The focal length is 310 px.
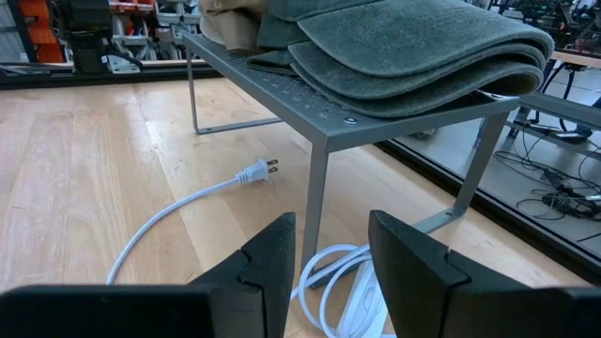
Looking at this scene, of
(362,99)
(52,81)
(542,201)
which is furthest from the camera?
(542,201)

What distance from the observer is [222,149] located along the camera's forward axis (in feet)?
1.40

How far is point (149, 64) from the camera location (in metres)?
0.72

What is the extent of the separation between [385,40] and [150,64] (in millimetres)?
685

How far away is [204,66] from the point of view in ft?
2.39

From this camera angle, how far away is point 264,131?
486 millimetres

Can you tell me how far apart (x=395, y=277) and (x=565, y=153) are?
9.206 feet

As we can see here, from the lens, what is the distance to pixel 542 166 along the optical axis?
7.283 feet

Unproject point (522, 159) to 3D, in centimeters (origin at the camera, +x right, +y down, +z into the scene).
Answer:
(170.5, -10.3, 232.6)

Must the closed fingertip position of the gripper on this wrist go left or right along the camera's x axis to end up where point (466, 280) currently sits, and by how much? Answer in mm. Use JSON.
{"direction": "right", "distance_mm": 22}

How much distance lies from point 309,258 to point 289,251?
0.15m

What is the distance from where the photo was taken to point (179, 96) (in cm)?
59.2

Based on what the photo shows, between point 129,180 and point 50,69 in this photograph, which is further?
point 50,69

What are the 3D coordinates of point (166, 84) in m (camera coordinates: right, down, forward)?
(-0.293, -0.191, 0.652)

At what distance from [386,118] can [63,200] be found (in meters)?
0.32

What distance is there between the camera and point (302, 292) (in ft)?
0.68

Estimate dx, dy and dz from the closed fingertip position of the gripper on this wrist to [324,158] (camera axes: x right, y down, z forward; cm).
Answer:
(0.3, -2.7, 7.2)

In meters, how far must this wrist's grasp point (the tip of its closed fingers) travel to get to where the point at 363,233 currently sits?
0.21

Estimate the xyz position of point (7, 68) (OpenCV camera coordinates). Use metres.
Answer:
(-0.568, -0.201, 0.579)

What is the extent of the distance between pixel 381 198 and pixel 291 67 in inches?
7.56

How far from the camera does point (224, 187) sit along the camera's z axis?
349mm

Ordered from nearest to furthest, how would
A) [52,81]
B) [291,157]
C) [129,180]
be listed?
1. [129,180]
2. [291,157]
3. [52,81]

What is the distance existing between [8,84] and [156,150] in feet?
1.26

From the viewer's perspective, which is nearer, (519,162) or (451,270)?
(451,270)

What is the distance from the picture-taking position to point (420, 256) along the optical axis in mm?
70

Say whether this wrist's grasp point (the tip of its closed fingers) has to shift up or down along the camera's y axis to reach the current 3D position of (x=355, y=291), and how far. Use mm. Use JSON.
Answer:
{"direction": "down", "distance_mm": 64}

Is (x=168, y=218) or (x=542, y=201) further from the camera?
(x=542, y=201)
